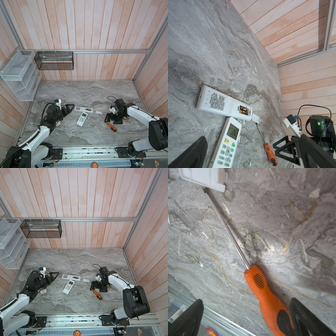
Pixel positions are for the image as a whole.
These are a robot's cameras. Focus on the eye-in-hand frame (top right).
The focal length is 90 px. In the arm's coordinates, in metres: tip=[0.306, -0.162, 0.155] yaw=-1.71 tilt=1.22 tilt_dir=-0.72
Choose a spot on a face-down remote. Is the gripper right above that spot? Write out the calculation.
Face-down remote: pixel (216, 101)
Spot straight below the gripper: (182, 139)
Offset right in the image ≈ 0.043 m
Offset up in the image ≈ 0.070 m
Image right, in the arm's axes = (cos(yaw), sin(yaw)) = (cos(-1.71), sin(-1.71)) = (-0.139, -0.990)
Image up, in the arm's axes = (-sin(yaw), cos(yaw)) = (0.990, -0.139)
Move = offset right × image right + offset up × image up = 0.043 × (-0.139, -0.990) + 0.070 × (0.990, -0.139) = (0.063, -0.052) m
Goal = tip + move = (0.306, -0.162) + (0.063, -0.052) = (0.369, -0.214) m
Length of the move = √(0.063² + (-0.052)²) = 0.082 m
Lined up (within 0.02 m)? 0.082 ≥ 0.02, so no
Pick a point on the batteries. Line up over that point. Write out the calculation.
Batteries: pixel (244, 110)
Spot straight below the gripper: (182, 139)
Offset right in the image ≈ 0.145 m
Offset up in the image ≈ 0.070 m
Image right, in the arm's axes = (cos(yaw), sin(yaw)) = (cos(-1.71), sin(-1.71)) = (-0.139, -0.990)
Image up, in the arm's axes = (-sin(yaw), cos(yaw)) = (0.990, -0.139)
Move = offset right × image right + offset up × image up = 0.145 × (-0.139, -0.990) + 0.070 × (0.990, -0.139) = (0.049, -0.153) m
Goal = tip + move = (0.306, -0.162) + (0.049, -0.153) = (0.355, -0.315) m
Length of the move = √(0.049² + (-0.153)²) = 0.161 m
Lined up already (within 0.02 m)? 0.161 ≥ 0.02, so no
